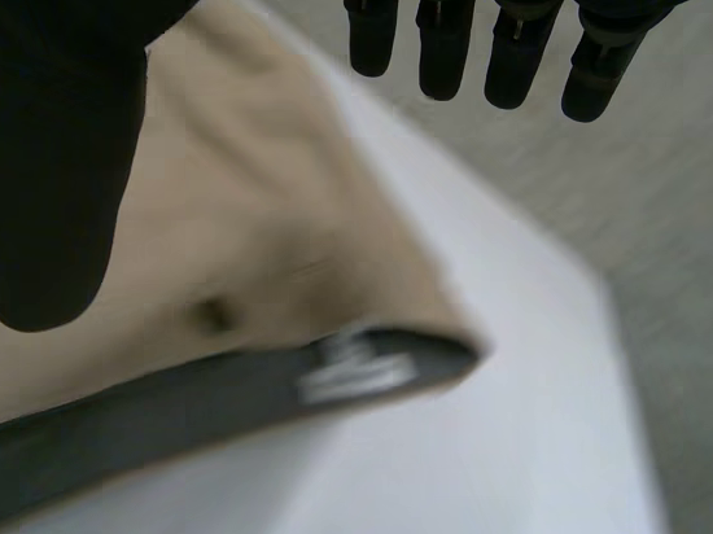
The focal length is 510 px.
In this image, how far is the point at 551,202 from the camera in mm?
666

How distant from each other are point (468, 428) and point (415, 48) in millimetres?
482

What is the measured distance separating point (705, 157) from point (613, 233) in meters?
0.129

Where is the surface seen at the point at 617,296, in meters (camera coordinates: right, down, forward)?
(0.355, 0.040, 0.698)

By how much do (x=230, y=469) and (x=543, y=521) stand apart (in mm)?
196

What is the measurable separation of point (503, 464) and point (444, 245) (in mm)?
213

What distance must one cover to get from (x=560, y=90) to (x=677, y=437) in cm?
55.6

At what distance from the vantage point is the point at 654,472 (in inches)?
32.27

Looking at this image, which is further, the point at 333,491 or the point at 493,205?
the point at 493,205

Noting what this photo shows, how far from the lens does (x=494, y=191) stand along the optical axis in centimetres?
68.0

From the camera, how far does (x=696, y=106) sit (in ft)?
1.874

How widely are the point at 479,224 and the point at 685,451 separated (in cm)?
54.4

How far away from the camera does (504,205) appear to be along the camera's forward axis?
66.7 cm

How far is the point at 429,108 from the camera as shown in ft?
2.152

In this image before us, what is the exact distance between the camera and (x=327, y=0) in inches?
24.86

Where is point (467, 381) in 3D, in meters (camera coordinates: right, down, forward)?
(0.075, 0.078, 0.347)

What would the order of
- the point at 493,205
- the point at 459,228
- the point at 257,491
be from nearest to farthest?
the point at 257,491 → the point at 459,228 → the point at 493,205

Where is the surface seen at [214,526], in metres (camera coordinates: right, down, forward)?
(-0.055, 0.100, 0.192)

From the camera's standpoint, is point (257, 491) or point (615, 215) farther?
point (615, 215)

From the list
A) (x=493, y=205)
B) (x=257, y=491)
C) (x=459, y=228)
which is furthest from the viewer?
(x=493, y=205)

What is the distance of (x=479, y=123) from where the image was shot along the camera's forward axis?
0.647 metres

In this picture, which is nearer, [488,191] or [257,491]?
[257,491]

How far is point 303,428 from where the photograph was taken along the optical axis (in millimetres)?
246
